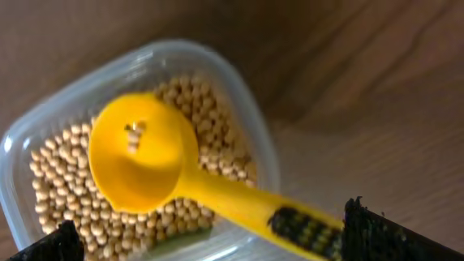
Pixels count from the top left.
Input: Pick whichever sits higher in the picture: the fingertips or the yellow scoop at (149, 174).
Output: the yellow scoop at (149, 174)
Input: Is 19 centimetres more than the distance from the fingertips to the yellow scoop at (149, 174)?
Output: yep
